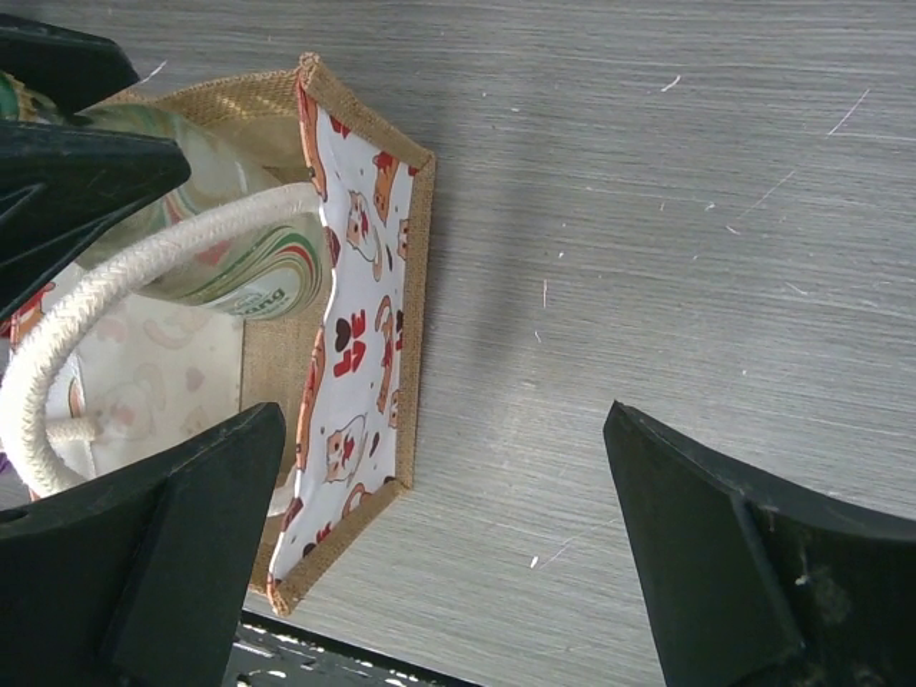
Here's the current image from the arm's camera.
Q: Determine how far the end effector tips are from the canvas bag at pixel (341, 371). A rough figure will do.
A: 109 mm
